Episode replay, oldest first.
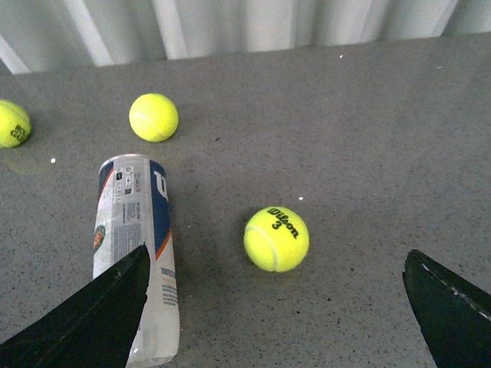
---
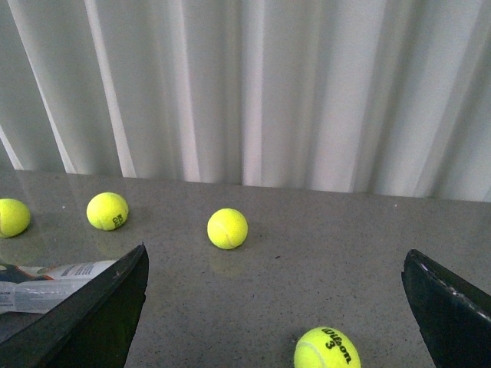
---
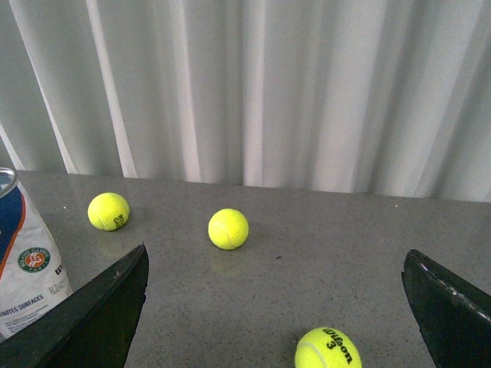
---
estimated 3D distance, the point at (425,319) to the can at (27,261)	331 millimeters
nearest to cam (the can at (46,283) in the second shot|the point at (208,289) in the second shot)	The can at (46,283) in the second shot
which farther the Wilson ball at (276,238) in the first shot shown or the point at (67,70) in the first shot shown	The point at (67,70) in the first shot shown
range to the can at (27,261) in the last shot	289 millimeters
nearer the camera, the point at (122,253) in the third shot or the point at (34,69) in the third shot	The point at (122,253) in the third shot
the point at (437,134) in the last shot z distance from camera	606 millimeters
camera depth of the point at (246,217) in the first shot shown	373 millimeters
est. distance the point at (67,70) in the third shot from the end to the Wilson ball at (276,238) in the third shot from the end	552 millimeters
